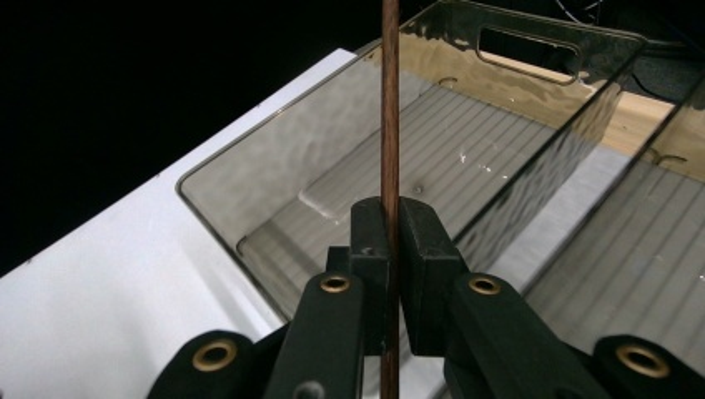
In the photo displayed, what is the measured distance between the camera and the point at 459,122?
0.307 metres

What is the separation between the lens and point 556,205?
0.240 metres

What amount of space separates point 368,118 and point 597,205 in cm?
19.3

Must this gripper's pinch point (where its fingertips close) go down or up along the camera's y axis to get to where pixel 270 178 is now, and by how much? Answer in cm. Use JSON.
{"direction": "up", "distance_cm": 2.5}

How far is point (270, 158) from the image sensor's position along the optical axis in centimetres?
26.1

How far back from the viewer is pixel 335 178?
296mm

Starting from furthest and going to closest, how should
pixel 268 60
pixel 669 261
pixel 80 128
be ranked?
1. pixel 268 60
2. pixel 80 128
3. pixel 669 261

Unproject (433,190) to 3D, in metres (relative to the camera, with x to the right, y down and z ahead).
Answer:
(0.061, -0.008, 0.269)

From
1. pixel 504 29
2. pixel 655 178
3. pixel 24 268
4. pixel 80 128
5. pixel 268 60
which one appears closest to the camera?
pixel 655 178

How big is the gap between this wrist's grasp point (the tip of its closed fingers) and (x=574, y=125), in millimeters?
143

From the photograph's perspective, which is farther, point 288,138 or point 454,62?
point 454,62

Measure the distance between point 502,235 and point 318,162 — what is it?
152mm

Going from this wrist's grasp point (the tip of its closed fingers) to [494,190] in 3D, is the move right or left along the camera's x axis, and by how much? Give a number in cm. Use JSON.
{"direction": "right", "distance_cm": 9.3}

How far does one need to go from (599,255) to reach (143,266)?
1.049 ft

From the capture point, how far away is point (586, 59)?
9.59 inches

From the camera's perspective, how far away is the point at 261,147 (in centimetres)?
25.1

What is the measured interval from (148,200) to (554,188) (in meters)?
0.334

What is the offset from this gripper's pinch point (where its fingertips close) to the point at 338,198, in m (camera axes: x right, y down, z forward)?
(-0.019, -0.010, 0.170)

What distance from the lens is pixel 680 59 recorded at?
45.62 inches

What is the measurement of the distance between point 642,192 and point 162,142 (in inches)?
18.81

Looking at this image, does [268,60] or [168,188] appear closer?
[168,188]

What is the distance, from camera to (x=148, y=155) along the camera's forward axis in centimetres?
43.5

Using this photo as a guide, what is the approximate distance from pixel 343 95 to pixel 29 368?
0.296 metres

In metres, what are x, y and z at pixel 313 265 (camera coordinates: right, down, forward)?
(-0.026, 0.045, 0.251)

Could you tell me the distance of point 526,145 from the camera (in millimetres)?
277

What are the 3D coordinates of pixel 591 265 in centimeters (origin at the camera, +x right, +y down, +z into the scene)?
(14.0, 3.8, 21.0)
